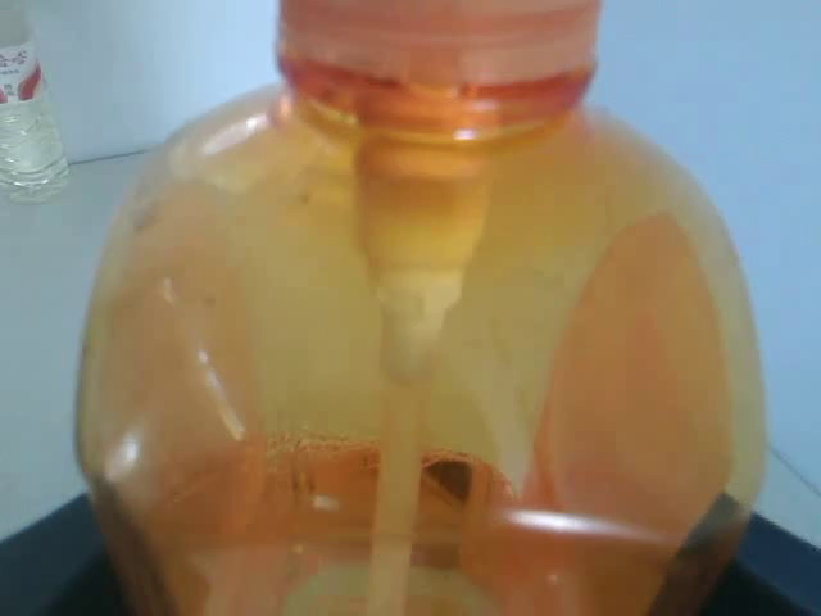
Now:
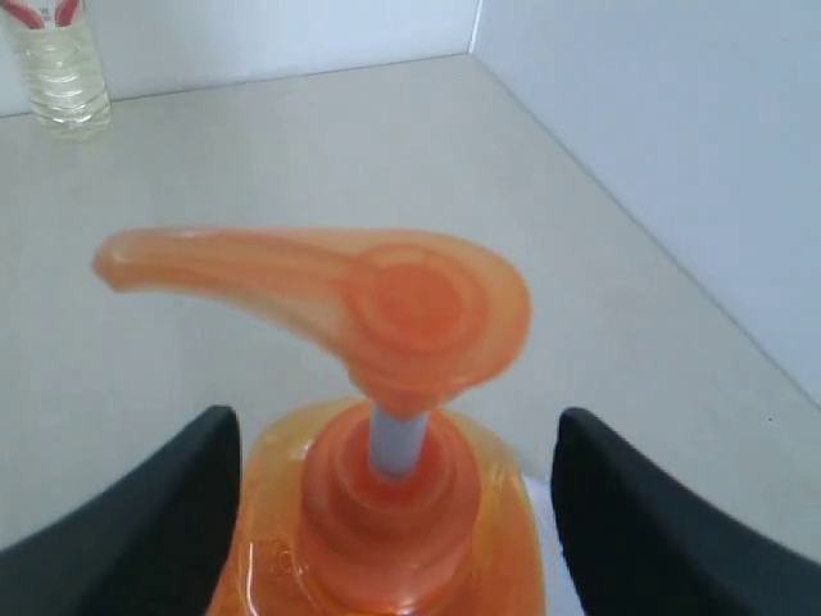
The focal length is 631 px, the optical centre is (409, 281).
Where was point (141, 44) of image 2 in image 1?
[97, 112]
